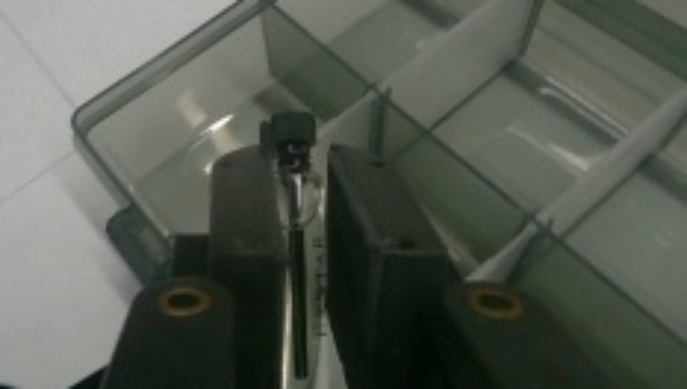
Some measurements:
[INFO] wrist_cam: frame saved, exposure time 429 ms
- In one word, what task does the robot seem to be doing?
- Sorting
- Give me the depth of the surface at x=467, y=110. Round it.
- ~20 centimeters
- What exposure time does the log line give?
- The log line gives an exposure time of 429 ms.
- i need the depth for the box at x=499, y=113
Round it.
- ~20 centimeters
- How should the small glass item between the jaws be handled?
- Gently, without squeezing hard
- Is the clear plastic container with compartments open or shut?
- The container is open.
